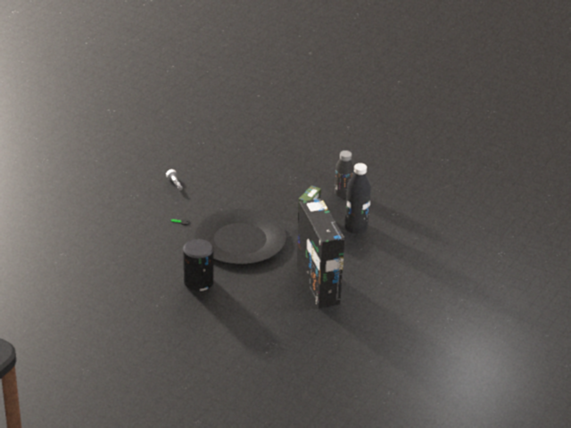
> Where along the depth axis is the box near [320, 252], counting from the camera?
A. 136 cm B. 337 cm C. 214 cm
B.
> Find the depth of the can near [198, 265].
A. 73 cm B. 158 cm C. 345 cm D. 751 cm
C.
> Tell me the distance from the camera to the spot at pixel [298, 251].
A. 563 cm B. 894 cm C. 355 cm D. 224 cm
C.
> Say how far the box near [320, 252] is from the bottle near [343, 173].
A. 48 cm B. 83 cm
A.
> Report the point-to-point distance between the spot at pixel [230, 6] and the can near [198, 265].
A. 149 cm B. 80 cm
A.
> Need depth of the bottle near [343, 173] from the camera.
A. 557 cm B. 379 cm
B.
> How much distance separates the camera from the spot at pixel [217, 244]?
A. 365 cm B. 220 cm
A.
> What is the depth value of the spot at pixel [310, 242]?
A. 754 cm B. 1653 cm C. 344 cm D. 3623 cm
C.
